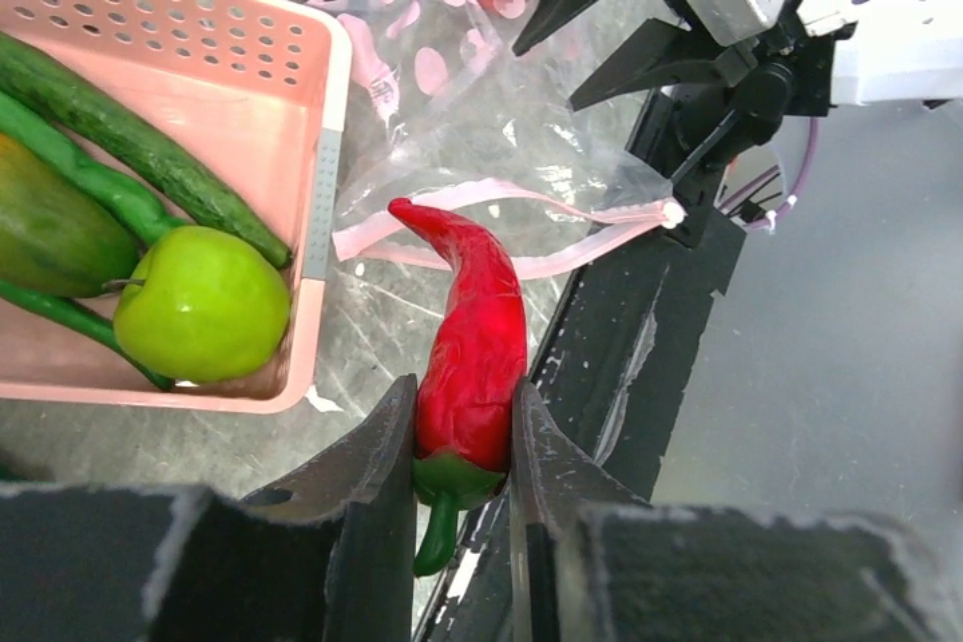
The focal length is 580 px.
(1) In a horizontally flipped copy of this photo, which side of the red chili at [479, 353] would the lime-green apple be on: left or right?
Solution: right
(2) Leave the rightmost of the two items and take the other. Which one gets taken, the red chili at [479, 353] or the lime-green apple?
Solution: the lime-green apple
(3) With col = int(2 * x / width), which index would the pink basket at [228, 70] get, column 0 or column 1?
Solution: column 0
